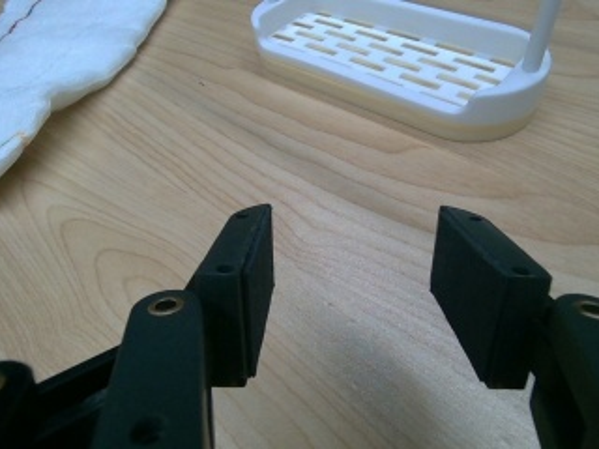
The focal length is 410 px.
Operator: Camera distance of pixel (540,405) in cm?
Robot: 6.9 cm
Operator: Where in the image do you see the white slotted tray, and how far from the camera (in cm)?
Robot: (476,107), 17.0 cm
Operator: What's the camera's distance to pixel (528,75) in cm?
Robot: 16.8 cm
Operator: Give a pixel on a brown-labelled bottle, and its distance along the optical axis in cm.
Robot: not in view
